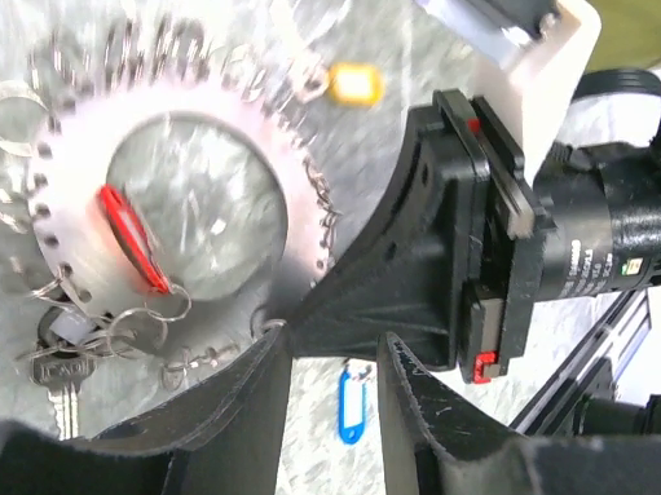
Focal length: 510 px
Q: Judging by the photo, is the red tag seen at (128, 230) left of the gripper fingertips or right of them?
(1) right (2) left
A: 2
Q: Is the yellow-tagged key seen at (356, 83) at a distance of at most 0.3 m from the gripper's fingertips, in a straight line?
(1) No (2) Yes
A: 2
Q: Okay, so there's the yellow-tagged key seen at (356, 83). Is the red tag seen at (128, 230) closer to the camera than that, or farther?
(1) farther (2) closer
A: 2
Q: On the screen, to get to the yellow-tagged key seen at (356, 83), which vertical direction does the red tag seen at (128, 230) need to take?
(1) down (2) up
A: 2
